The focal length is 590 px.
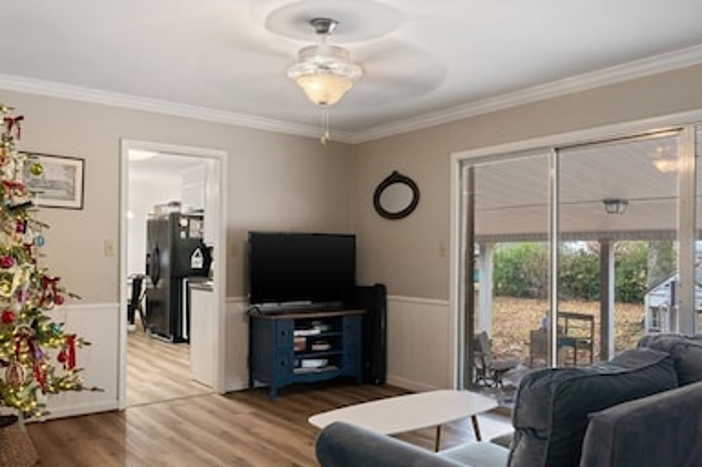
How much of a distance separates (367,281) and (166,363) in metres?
2.47

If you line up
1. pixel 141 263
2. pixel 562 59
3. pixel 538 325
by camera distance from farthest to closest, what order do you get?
1. pixel 141 263
2. pixel 538 325
3. pixel 562 59

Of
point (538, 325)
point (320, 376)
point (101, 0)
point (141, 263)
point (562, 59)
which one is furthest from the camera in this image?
point (141, 263)

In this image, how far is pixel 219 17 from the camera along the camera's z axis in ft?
10.1

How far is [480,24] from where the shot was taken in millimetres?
3122

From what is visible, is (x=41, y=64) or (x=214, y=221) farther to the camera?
(x=214, y=221)

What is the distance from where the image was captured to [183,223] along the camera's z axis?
8.03 metres

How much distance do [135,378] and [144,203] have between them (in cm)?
500

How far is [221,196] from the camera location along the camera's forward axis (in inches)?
204

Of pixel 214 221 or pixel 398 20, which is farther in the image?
pixel 214 221

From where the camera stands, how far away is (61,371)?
14.2 ft

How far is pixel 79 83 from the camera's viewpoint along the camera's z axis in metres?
4.31

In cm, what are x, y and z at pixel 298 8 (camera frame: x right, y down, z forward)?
(-25, -109, 291)

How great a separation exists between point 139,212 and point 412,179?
637cm

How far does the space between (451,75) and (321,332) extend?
2502 millimetres

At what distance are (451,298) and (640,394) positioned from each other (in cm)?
332

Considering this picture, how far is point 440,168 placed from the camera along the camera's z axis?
16.8 ft

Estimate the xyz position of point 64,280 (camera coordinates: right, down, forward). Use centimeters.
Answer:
(-211, 35, 438)

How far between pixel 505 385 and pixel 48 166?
3.86 metres

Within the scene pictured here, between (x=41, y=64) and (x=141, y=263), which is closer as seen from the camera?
(x=41, y=64)

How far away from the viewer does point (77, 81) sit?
4.26 meters

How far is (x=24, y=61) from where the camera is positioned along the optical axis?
3.84 metres

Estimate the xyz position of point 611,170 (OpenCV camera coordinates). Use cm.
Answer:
(177, -42, 397)
